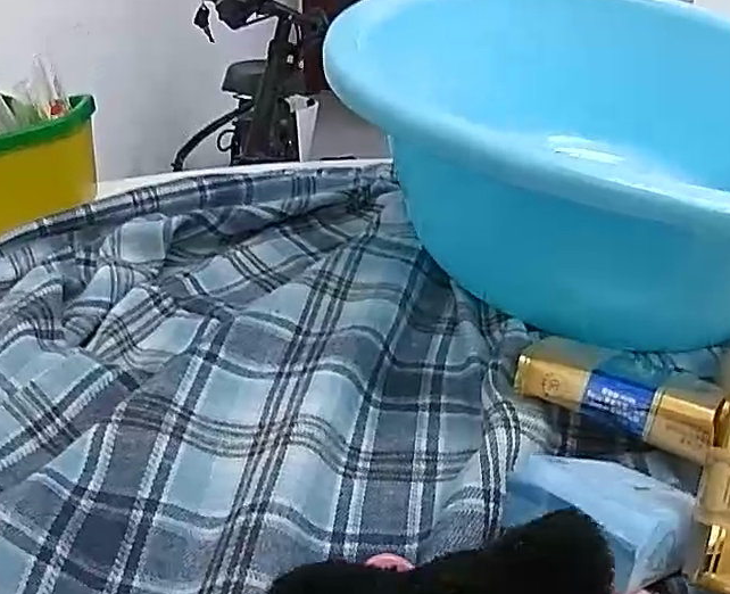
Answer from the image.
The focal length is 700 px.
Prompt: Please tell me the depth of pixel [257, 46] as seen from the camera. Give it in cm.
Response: 290

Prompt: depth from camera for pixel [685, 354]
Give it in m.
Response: 0.30

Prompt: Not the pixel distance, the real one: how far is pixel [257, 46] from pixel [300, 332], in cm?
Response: 286

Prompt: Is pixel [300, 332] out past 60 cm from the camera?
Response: no

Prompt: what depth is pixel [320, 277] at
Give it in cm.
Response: 33

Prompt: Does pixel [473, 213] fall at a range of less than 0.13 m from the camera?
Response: no

